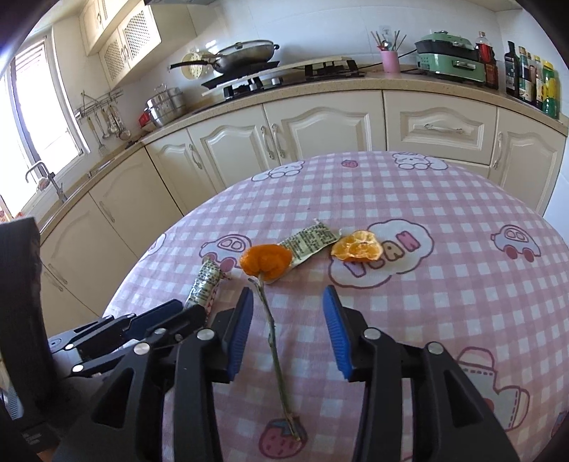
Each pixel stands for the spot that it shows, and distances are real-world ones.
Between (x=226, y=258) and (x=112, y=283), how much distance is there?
1125mm

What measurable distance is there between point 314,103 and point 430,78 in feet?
1.447

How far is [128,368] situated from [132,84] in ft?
6.811

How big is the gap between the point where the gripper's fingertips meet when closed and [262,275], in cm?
3.5

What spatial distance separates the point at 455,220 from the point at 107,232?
4.191ft

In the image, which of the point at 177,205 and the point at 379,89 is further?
the point at 177,205

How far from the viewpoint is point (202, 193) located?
111.4cm

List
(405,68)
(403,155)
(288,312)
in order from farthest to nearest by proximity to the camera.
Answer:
1. (405,68)
2. (403,155)
3. (288,312)

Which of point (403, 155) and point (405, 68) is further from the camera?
point (405, 68)

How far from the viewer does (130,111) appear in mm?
1214

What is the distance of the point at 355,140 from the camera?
2.117ft

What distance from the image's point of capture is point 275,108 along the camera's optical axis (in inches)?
25.65

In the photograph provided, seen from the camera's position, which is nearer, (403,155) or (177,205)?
(403,155)

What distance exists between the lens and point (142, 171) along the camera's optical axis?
1.003 meters

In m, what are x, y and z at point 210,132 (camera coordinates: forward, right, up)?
(0.805, -0.320, 0.444)

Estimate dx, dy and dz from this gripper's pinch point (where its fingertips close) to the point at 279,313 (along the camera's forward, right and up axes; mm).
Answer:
(23, -6, -18)

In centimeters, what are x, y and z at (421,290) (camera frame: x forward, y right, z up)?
(13.3, 9.7, -3.8)

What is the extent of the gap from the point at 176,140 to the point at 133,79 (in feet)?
3.531

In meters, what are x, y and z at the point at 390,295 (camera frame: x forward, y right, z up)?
(0.139, 0.073, -0.041)

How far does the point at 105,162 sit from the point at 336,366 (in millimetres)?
1825

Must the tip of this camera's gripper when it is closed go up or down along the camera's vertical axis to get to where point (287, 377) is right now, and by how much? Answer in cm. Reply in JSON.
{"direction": "down", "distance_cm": 5.0}

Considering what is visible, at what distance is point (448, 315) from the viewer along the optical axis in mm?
112

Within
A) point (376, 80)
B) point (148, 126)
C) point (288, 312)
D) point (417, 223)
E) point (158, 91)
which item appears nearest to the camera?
point (288, 312)

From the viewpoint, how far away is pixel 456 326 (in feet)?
0.343

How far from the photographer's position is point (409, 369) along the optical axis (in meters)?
0.064

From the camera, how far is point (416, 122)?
0.518 metres

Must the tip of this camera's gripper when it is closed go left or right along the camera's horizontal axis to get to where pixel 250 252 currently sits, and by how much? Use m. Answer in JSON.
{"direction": "left", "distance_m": 0.026}
